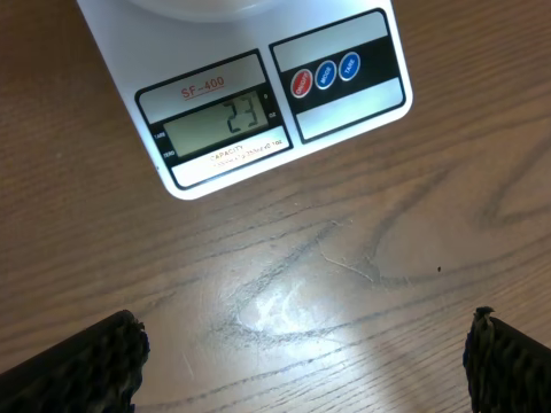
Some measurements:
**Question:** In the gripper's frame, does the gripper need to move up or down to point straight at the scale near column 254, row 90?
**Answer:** Up

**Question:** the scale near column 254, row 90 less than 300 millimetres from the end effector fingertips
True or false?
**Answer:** True

